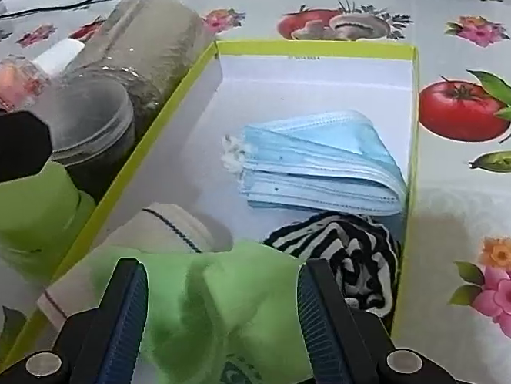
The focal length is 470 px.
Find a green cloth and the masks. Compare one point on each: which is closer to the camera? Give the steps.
Green cloth: pixel (221, 331), depth ≈ 15.5 cm
Masks: pixel (321, 169), depth ≈ 21.6 cm
Depths: 15.5 < 21.6
Closer: green cloth
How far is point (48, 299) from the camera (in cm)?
18.2
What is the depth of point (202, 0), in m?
0.503
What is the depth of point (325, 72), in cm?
32.8
